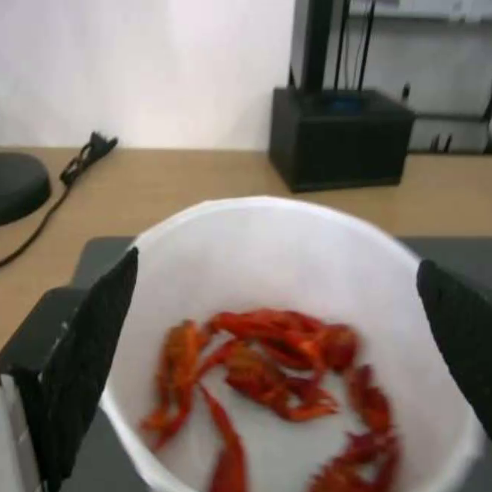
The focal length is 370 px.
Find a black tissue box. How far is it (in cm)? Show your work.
Position in the image: (335, 137)
Edge pixels: (271, 139), (408, 142)
Span in the image = √((408 − 271)² + (142 − 139)²) = 137 px
Physical span ≈ 22.4 cm
Depth = focal length × physical span ÷ span in the image = 370 × 22.4 ÷ 137 = 60.5 cm
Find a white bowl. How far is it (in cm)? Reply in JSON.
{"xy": [252, 252], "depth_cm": 33.5}
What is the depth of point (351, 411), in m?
0.287
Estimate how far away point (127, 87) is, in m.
0.628
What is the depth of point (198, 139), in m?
0.677
